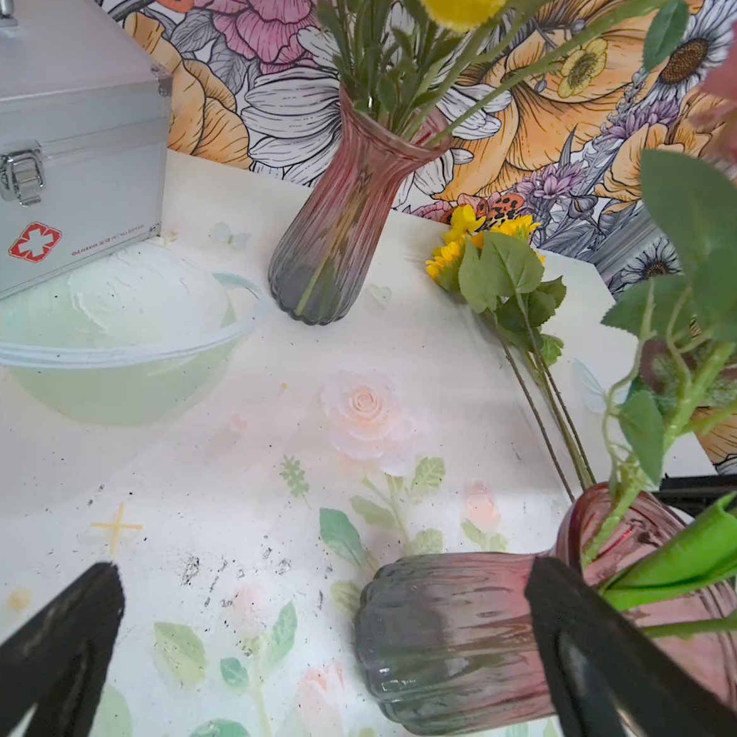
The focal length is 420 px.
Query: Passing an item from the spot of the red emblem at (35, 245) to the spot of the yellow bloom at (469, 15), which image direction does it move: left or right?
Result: right
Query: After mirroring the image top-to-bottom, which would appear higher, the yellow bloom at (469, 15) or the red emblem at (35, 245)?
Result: the red emblem
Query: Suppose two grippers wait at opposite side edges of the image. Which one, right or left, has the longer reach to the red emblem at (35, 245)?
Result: right
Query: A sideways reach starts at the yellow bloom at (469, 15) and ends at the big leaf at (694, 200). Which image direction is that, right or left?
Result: right
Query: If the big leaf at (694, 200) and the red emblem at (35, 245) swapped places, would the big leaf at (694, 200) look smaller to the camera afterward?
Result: yes
